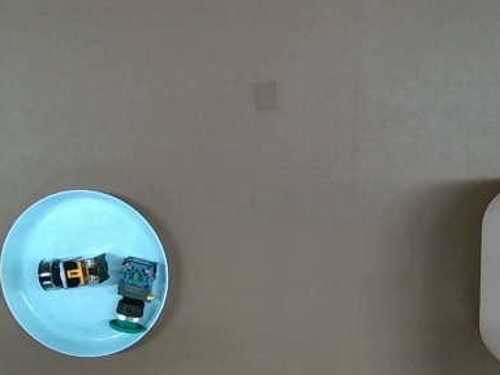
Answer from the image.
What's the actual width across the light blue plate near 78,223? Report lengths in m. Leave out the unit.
0.182
